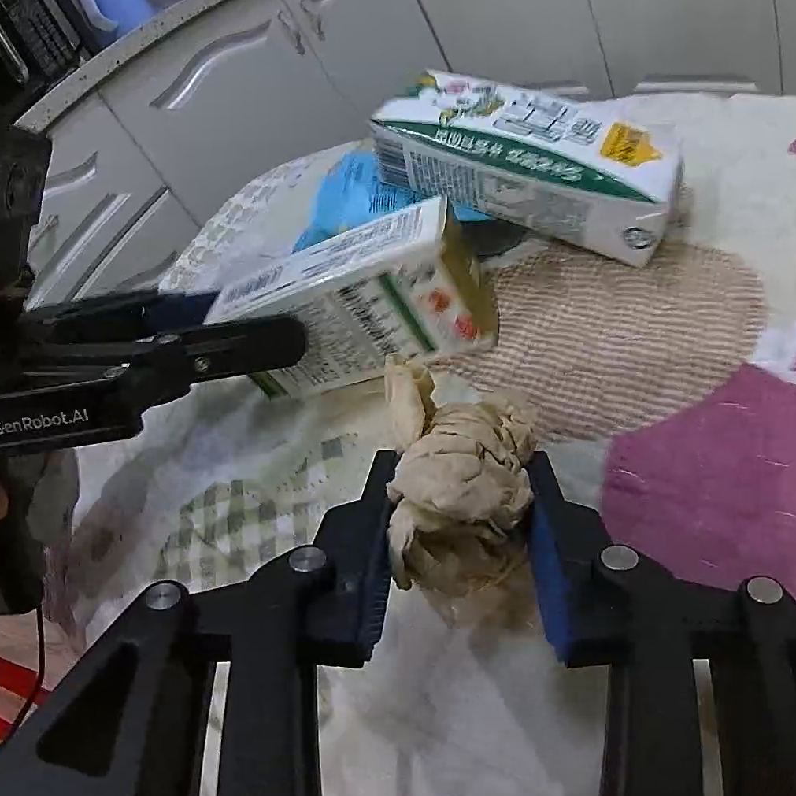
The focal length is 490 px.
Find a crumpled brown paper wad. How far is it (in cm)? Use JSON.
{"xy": [464, 494], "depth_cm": 9.4}
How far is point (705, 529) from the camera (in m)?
0.109
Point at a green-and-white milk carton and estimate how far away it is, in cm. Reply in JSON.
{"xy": [526, 172], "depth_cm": 15.8}
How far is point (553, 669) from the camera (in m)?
0.101
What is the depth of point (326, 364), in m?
0.184
